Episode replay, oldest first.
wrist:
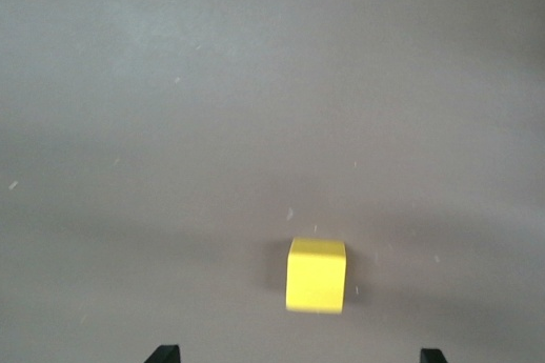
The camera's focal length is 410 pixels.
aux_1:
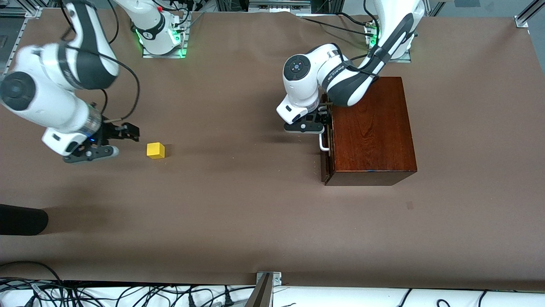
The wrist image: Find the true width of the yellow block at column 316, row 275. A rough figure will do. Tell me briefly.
Around 5 cm across.
